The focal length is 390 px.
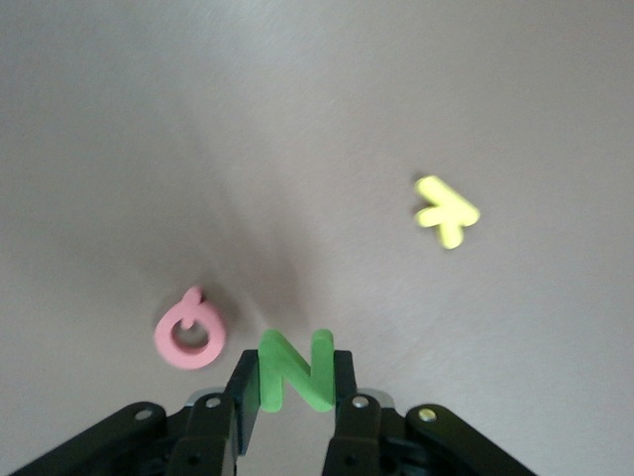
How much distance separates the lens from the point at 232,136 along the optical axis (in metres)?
0.180

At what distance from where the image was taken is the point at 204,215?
0.601 ft

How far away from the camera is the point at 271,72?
0.177 metres

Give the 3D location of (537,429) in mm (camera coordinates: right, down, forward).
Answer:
(122, 106, 214)

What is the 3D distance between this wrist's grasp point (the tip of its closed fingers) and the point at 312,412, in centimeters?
4.6

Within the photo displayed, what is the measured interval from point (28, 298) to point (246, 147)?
0.126 meters

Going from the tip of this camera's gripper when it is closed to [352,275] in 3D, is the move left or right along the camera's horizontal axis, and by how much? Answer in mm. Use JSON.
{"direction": "right", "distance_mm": 26}

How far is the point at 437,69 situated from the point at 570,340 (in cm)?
16.1

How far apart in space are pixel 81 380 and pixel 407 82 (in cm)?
21.6

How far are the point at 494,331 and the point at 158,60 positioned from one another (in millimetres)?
213

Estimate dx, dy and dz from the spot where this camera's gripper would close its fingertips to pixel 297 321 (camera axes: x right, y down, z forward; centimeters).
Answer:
(-0.1, -2.2, 3.0)

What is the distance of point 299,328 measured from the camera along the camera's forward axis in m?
0.195

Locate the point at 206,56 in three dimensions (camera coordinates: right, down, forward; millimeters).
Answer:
(-52, -85, 174)

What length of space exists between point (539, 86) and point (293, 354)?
0.174 m

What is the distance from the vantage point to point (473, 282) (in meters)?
0.199

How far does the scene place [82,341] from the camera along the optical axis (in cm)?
18.6

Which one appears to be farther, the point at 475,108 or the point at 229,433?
the point at 475,108

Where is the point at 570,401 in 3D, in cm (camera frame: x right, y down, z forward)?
(14.0, 8.9, 21.4)

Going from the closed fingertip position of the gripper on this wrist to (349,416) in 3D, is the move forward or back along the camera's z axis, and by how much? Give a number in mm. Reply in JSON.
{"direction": "back", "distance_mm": 54}

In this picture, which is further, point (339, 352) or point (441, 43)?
point (441, 43)

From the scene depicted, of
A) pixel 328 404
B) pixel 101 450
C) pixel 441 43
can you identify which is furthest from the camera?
pixel 441 43

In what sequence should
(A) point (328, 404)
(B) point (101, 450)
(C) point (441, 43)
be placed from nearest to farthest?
(B) point (101, 450), (A) point (328, 404), (C) point (441, 43)

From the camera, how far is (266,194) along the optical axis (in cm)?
18.4

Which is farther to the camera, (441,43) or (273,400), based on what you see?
(441,43)

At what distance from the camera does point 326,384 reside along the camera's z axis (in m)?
0.146

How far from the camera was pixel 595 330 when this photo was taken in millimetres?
209

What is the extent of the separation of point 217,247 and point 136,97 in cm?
7.7
